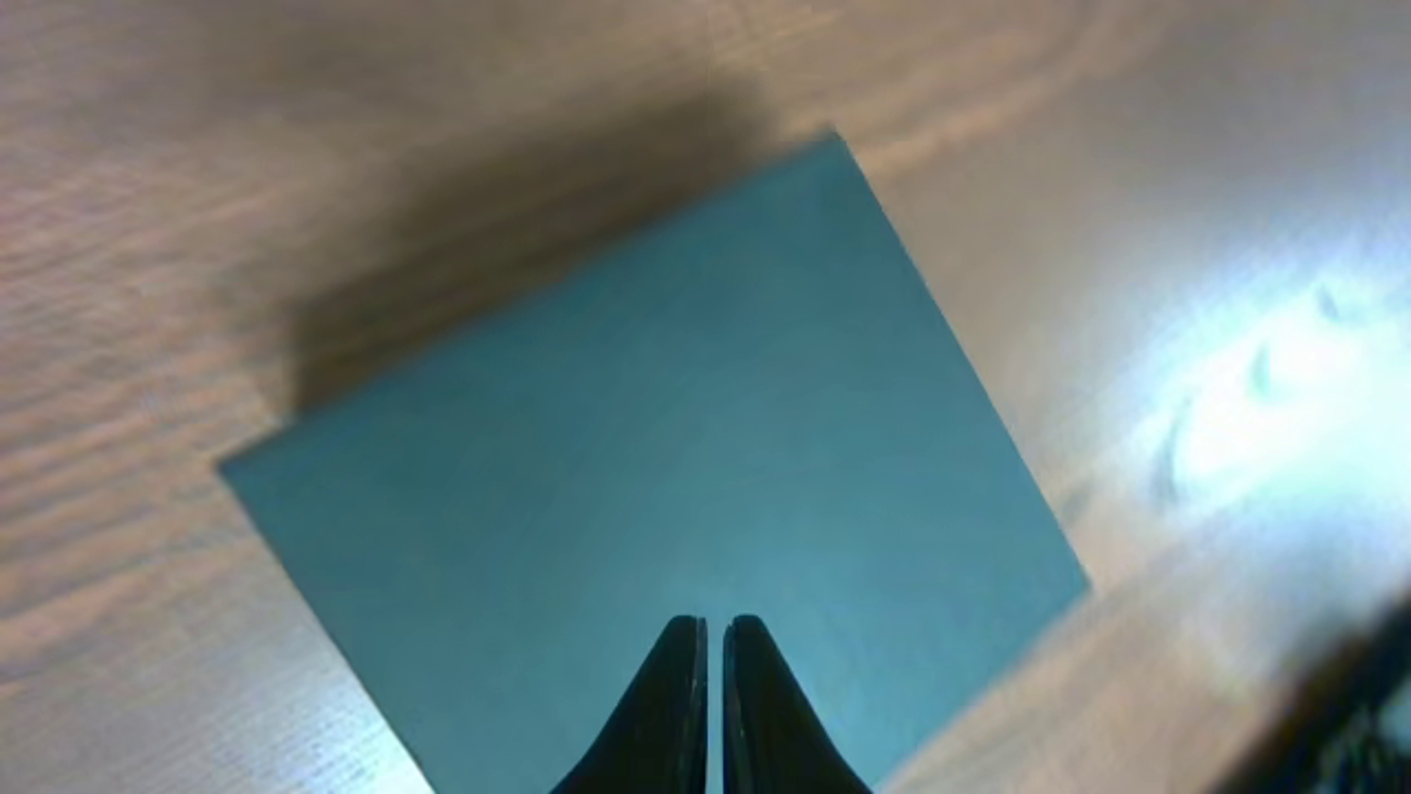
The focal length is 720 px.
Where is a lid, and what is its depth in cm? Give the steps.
Location: (642, 444)
Endpoints: (384, 714), (981, 387)
Apparent size = sqrt((981 - 384)^2 + (714 - 387)^2) = 681 px
Physical size: about 20.6 cm
Distance = focal length * physical size / apparent size = 720 * 20.6 / 681 = 21.8 cm
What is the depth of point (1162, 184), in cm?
38.5
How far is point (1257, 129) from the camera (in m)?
0.409
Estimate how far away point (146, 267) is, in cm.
24.0
